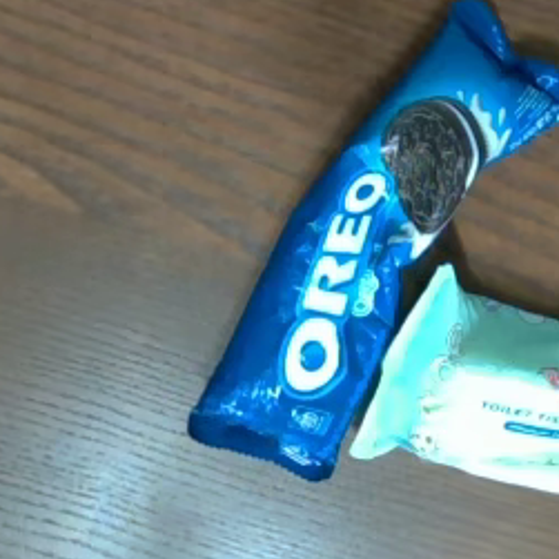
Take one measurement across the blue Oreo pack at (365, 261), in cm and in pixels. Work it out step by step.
Real size ≈ 18.7 cm
Edge pixels: (240, 450), (510, 46)
Size in pixels = √((510 - 240)² + (450 - 46)²) = 486 px
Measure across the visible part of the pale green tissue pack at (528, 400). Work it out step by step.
Real size ≈ 6.5 cm
Edge pixels: (508, 482), (550, 318)
Size in pixels = √((550 - 508)² + (482 - 318)²) = 169 px
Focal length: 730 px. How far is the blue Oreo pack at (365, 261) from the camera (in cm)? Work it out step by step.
Distance = focal length × real size / size in pixels = 730 × 18.7 / 486 = 28.1 cm
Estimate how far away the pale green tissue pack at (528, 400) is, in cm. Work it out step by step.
Distance = focal length × real size / size in pixels = 730 × 6.5 / 169 = 28.1 cm
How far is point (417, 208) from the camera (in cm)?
26.5
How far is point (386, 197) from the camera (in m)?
0.265
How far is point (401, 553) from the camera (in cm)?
30.3
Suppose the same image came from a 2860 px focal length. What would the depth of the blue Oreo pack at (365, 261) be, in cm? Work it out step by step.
Distance = focal length × real size / size in pixels = 2860 × 18.7 / 486 = 110.0 cm
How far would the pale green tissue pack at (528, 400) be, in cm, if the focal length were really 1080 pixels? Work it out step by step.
Distance = focal length × real size / size in pixels = 1080 × 6.5 / 169 = 41.5 cm
